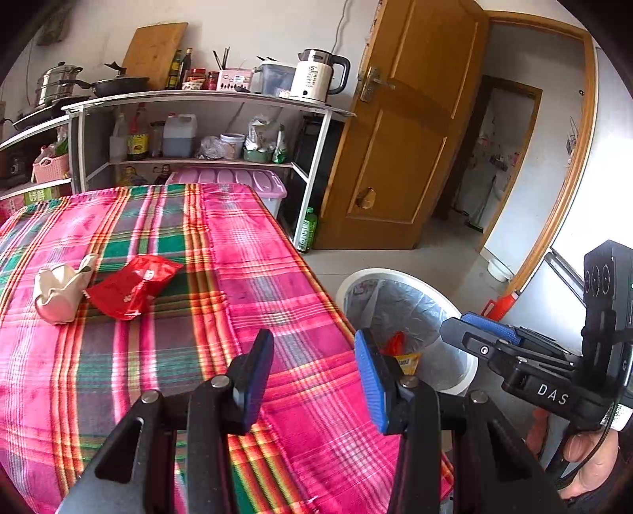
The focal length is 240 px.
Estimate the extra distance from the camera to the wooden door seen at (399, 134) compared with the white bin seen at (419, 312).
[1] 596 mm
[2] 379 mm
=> 1
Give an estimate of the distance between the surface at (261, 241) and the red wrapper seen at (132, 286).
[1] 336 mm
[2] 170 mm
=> 2
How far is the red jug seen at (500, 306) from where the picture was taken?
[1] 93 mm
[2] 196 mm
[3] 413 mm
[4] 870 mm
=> 4
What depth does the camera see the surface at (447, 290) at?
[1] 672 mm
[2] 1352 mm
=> 2
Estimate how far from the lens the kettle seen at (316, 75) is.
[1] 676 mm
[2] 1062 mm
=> 1
